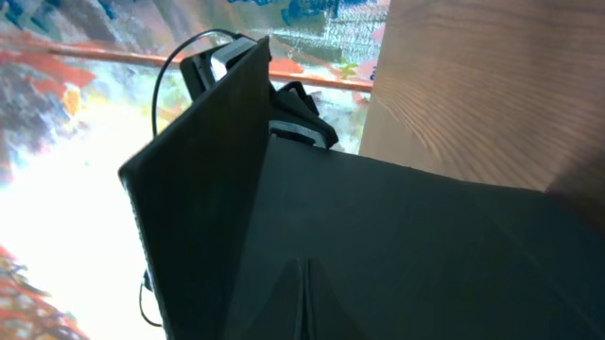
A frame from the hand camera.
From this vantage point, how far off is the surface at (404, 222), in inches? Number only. 8.0
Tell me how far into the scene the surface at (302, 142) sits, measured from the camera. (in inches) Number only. 10.9
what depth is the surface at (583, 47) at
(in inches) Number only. 10.1
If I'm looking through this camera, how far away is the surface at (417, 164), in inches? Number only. 22.1
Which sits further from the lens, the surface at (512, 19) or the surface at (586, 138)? surface at (512, 19)
